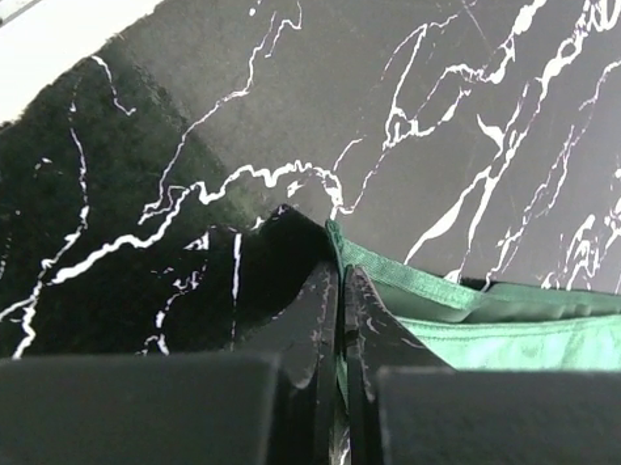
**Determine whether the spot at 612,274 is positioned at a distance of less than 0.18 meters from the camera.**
No.

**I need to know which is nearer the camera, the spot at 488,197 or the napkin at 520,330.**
spot at 488,197

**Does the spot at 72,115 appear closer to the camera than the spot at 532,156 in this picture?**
Yes.

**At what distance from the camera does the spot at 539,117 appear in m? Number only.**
0.215

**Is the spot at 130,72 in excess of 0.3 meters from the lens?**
No.

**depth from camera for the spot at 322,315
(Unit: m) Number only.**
0.104

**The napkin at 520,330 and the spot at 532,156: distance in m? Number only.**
0.083

